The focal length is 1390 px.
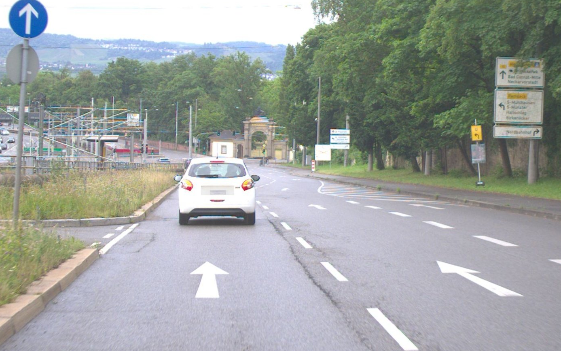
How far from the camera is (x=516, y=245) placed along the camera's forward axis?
22776mm

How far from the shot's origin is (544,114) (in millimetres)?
57448

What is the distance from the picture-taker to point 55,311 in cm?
1324

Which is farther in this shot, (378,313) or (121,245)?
(121,245)

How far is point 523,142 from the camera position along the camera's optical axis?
70652 mm

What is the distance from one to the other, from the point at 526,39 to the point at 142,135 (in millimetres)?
22931

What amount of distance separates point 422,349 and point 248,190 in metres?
18.3

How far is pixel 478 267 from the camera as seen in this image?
60.1 ft

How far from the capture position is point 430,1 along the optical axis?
2558 inches

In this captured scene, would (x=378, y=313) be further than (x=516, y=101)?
No

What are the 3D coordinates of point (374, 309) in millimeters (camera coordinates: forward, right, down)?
(13528, 920, 1295)

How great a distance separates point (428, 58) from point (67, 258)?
53976 millimetres

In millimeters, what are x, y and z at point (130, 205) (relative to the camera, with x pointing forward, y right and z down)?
(31058, -3369, 658)

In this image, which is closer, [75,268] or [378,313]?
[378,313]

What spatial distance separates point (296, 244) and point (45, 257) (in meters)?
8.44

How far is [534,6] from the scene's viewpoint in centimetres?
5318

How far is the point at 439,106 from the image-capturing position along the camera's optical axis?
70352 mm

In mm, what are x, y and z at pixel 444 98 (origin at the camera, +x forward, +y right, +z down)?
(69746, 8255, -3864)

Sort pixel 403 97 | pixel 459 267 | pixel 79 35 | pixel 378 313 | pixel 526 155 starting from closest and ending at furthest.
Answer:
pixel 378 313 < pixel 459 267 < pixel 79 35 < pixel 526 155 < pixel 403 97

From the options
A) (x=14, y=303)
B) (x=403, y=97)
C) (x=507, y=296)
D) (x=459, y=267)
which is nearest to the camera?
(x=14, y=303)

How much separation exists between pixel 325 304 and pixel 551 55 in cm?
4019

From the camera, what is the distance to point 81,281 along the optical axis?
15883 mm

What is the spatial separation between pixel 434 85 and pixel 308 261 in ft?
188
